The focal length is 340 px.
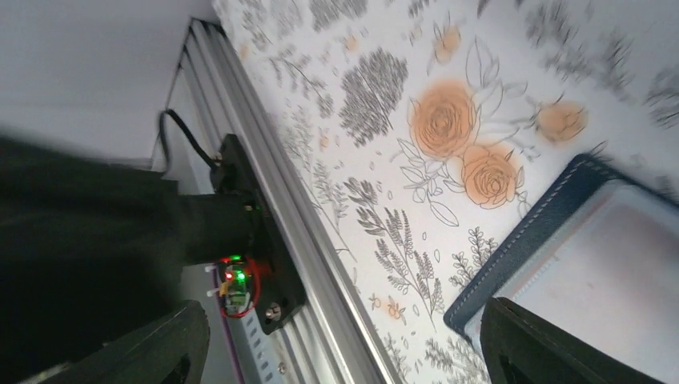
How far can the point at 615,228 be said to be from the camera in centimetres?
13.2

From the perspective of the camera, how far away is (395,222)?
0.701 feet

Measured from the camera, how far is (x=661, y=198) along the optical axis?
12.3 centimetres

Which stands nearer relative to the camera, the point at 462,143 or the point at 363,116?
the point at 462,143

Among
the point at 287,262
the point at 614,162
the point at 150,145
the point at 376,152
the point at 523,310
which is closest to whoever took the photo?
the point at 523,310

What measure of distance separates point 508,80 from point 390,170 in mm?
83

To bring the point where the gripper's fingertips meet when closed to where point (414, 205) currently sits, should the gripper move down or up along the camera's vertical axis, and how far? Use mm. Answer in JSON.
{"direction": "up", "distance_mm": 28}

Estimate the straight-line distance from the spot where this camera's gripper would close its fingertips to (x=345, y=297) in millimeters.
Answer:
158

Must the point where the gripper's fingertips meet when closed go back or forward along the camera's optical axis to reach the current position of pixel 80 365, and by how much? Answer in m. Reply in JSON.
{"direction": "back", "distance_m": 0.035}

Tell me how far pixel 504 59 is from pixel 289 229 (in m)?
0.20

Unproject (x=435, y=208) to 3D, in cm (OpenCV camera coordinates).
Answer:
(5.3, 0.7, 19.3)

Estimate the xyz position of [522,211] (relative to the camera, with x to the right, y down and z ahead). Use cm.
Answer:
(8.4, 0.8, 15.8)

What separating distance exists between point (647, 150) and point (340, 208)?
0.562ft

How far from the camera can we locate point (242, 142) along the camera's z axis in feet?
1.16

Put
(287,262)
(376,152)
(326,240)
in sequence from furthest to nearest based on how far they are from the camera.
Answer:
(287,262) > (326,240) > (376,152)

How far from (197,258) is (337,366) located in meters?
0.14

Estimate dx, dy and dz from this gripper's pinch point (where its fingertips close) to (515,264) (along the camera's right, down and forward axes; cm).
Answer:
(7.8, -0.2, 6.1)

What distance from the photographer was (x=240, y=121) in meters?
0.36

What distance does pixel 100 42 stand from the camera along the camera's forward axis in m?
0.43

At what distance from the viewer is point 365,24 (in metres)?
0.23

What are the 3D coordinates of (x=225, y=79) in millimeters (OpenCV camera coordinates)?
(-132, -132, 391)

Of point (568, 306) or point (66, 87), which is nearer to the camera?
point (568, 306)

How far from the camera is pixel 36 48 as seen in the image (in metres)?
0.41

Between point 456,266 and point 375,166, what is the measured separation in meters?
0.08

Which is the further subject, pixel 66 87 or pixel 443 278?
pixel 66 87

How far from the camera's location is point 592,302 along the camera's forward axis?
134 mm

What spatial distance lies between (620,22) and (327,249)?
0.21 m
